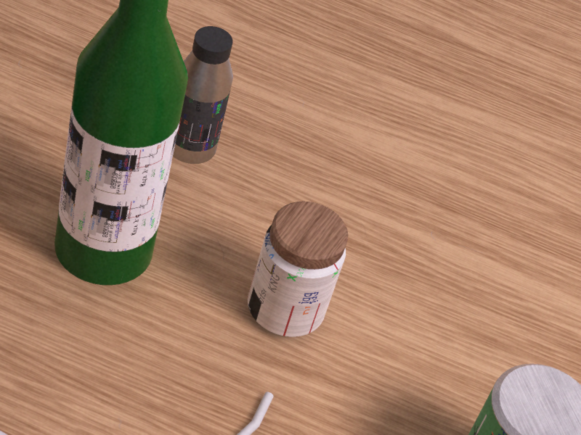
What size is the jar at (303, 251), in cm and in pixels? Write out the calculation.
Actual size ≈ 10.6 cm
Edge pixels: (276, 333), (319, 203)
Apparent size = √((319 - 276)² + (333 - 203)²) = 137 px
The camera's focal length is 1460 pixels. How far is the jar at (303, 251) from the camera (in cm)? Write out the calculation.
Depth = focal length · actual size / apparent size = 1460 · 10.6 / 137 = 113.0 cm
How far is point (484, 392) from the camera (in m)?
1.106
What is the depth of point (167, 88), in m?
0.972
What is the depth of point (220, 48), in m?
1.127
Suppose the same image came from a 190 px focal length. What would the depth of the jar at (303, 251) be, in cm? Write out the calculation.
Depth = focal length · actual size / apparent size = 190 · 10.6 / 137 = 14.7 cm
